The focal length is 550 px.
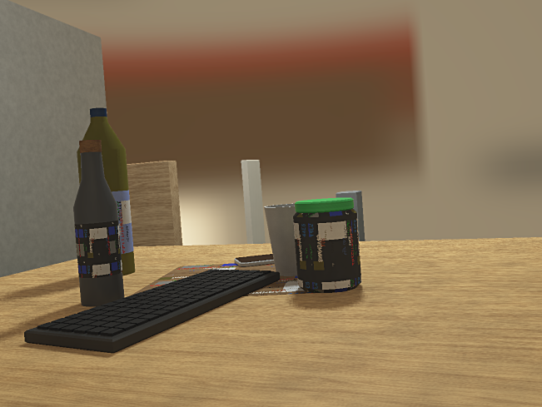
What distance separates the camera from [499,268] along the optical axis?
826 millimetres

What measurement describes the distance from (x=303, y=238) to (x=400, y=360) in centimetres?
30.0

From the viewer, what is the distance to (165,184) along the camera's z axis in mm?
2873

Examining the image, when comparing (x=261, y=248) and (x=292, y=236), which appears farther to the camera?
(x=261, y=248)

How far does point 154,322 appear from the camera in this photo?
595 millimetres

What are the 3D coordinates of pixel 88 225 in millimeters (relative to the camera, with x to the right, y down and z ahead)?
(-251, 30, 754)

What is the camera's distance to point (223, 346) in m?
0.54

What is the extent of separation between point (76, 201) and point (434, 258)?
1.946ft

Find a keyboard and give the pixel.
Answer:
[149,311]

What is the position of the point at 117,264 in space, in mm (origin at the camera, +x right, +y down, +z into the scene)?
(-217, 86, 776)

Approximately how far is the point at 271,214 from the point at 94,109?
39.9 cm

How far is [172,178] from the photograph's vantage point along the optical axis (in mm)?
2889

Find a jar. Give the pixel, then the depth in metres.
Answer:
(327, 245), 0.731 metres

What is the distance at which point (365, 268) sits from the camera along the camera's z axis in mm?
904

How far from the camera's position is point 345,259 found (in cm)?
73.7

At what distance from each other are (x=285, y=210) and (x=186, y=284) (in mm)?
195

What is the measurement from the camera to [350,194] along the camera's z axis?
253.2cm

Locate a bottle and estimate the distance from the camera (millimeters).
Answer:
[96,231], 755 millimeters

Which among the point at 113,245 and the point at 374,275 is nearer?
the point at 113,245

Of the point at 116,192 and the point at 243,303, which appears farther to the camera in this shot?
the point at 116,192
